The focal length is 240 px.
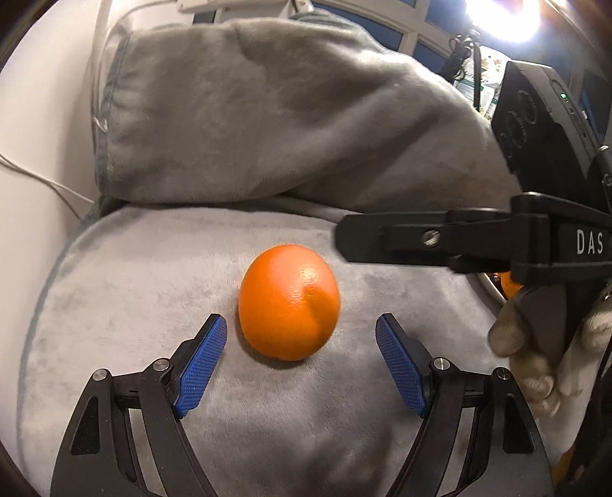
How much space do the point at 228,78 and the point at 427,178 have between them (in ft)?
0.789

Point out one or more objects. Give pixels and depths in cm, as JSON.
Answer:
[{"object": "plate", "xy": [488, 288], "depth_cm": 23.8}, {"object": "large orange", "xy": [289, 301], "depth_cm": 11.9}, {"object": "crumpled grey blanket", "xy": [287, 122], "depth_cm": 18.5}, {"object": "grey cushion", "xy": [134, 290], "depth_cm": 14.4}]

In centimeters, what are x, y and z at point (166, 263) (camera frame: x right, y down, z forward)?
(-11.0, 0.7, 16.9)

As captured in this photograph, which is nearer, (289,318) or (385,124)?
(289,318)

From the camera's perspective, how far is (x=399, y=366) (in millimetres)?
85

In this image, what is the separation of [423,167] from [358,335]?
204 millimetres

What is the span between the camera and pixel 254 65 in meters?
0.151

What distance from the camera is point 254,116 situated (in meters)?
0.178

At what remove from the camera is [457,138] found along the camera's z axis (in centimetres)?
20.8

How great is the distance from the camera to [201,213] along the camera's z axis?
22.0 centimetres

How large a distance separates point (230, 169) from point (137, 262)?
119mm

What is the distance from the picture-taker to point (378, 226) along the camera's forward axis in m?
0.065

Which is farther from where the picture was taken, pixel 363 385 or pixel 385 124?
pixel 385 124

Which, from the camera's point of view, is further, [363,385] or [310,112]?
[310,112]

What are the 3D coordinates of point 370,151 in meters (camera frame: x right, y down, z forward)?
(0.069, -0.104, 0.215)

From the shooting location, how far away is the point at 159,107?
14.9 cm

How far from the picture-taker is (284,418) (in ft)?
0.375

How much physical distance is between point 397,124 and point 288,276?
0.608 feet
